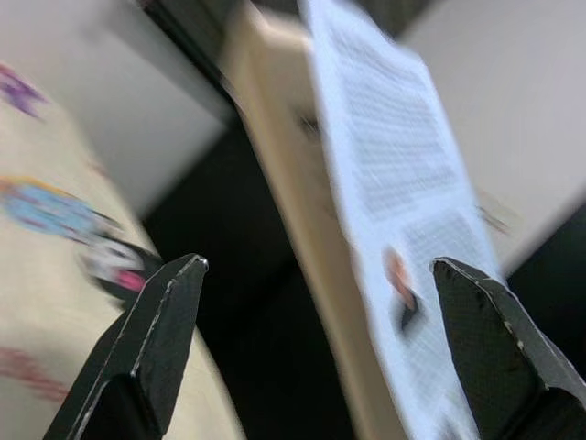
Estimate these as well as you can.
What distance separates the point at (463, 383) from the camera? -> About 8.8 cm.
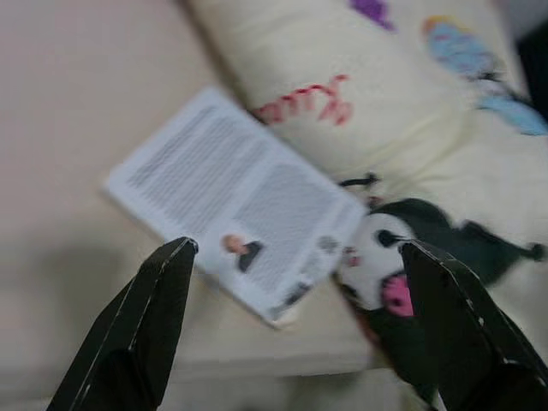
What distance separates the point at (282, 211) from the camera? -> About 32.3 cm.
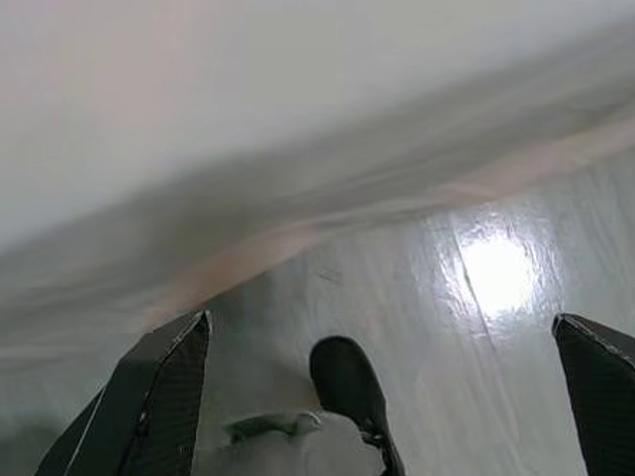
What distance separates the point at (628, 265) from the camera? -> About 63.3 cm.
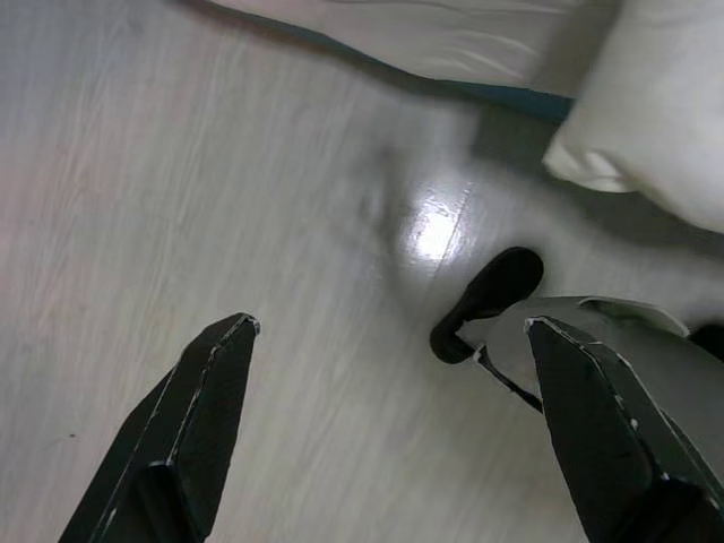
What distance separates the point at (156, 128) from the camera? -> About 68.6 cm.
